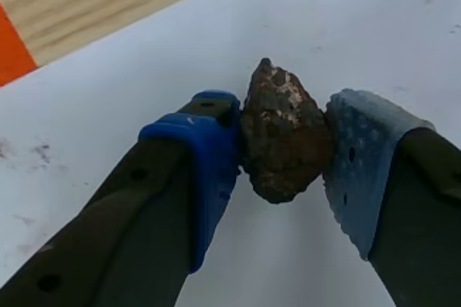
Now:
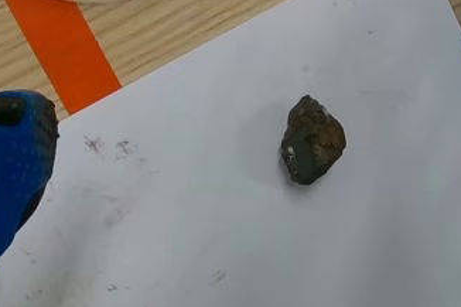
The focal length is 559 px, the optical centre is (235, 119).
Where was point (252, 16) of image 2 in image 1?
out of view
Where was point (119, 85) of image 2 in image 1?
[34, 65]
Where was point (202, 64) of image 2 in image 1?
[164, 38]
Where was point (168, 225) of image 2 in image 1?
hidden
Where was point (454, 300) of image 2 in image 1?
out of view
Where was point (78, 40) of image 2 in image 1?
out of view
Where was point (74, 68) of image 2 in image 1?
out of view
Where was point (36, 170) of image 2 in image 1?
on the gripper
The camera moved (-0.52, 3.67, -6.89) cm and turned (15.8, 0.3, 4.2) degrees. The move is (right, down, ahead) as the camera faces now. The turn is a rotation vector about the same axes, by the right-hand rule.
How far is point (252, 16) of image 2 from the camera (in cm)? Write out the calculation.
In image 1: out of view, so can't triangulate
Depth: about 19.4 cm
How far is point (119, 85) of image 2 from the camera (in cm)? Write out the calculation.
In image 1: (34, 65)
Lens distortion: small
With the camera's turn undone = (34, 65) rotated by (-15.8, -0.3, -4.2) degrees = (30, 236)
Parallax in y = 236 - 85 = 151 px
Pixels from centre = 236 - 119 = 117 px
Depth = (focal length * move down - pixels from centre * move ahead) / parallax = (559 * 3.67 - 117 * (-6.89)) / 151 = (2051.53 - (-806.13)) / 151 = 2857.66 / 151 = 18.9 cm
